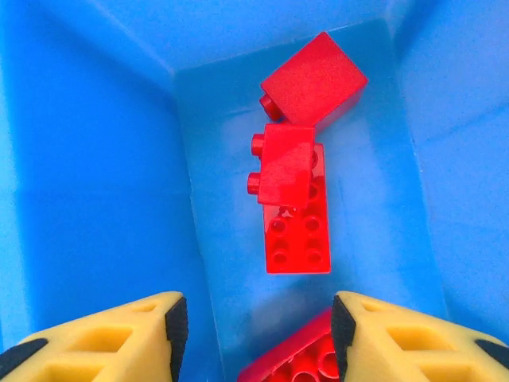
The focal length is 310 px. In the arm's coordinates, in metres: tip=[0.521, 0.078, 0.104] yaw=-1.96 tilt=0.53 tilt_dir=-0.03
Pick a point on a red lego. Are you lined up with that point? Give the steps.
Red lego: pixel (319, 83)
Where the gripper would land: (283, 265)
Gap right in the picture ≈ 0.018 m
Gap up in the picture ≈ 0.084 m
Picture right, in the arm's axes = (cos(yaw), sin(yaw)) = (cos(-1.96), sin(-1.96)) = (-0.379, -0.925)
Picture up, in the arm's axes = (-sin(yaw), cos(yaw)) = (0.925, -0.379)
Move = gap right × picture right + gap up × picture up = 0.018 × (-0.379, -0.925) + 0.084 × (0.925, -0.379) = (0.071, -0.048) m
New position = tip + move = (0.521, 0.078) + (0.071, -0.048) = (0.592, 0.030) m
Distance to move = √(0.071² + (-0.048)²) = 0.086 m
Lined up (within 0.02 m)? 0.086 ≥ 0.02, so no
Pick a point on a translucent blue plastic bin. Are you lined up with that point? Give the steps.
Translucent blue plastic bin: pixel (131, 114)
Where the gripper would land: (283, 265)
Gap right in the picture ≈ -0.062 m
Gap up in the picture ≈ 0.069 m
Picture right, in the arm's axes = (cos(yaw), sin(yaw)) = (cos(-1.96), sin(-1.96)) = (-0.379, -0.925)
Picture up, in the arm's axes = (-sin(yaw), cos(yaw)) = (0.925, -0.379)
Move = gap right × picture right + gap up × picture up = -0.062 × (-0.379, -0.925) + 0.069 × (0.925, -0.379) = (0.087, 0.031) m
New position = tip + move = (0.521, 0.078) + (0.087, 0.031) = (0.608, 0.109) m
Distance to move = √(0.087² + 0.031²) = 0.092 m
Lined up (within 0.02 m)? 0.092 ≥ 0.02, so no
